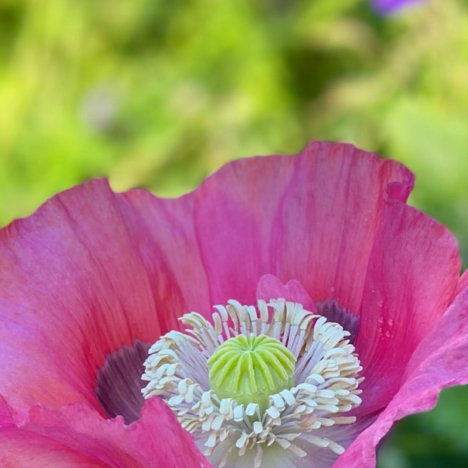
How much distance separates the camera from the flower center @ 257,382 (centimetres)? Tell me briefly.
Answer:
I'd estimate 25.0 centimetres.
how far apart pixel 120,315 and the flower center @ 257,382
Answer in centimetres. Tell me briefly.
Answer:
Somewhere around 3.0 centimetres.
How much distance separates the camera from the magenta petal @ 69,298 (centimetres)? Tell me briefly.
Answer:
24.6 centimetres, roughly.
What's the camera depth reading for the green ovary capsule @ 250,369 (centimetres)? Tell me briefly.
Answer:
I'd say 24.7 centimetres.
